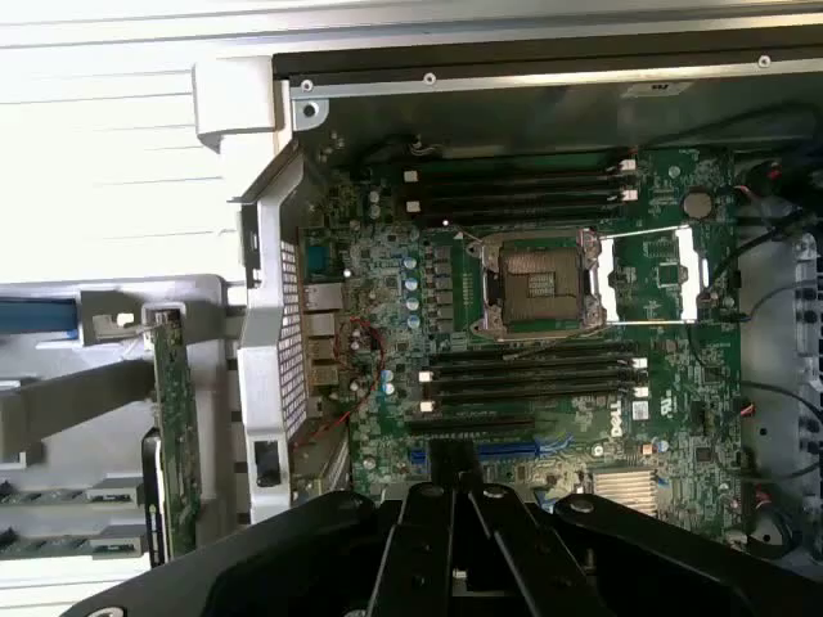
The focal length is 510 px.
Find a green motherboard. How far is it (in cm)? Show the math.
Location: (610, 410)
Edge pixels: (515, 157), (526, 482)
Size in pixels = √((526 − 515)² + (482 − 157)²) = 325 px
Physical size ≈ 23.2 cm
Distance from the camera = focal length × physical size ÷ size in pixels = 510 × 23.2 ÷ 325 = 36.4 cm
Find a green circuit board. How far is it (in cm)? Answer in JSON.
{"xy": [409, 277], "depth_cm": 35.7}
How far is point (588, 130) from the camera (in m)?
0.312
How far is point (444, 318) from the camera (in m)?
0.354
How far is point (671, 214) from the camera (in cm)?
35.8
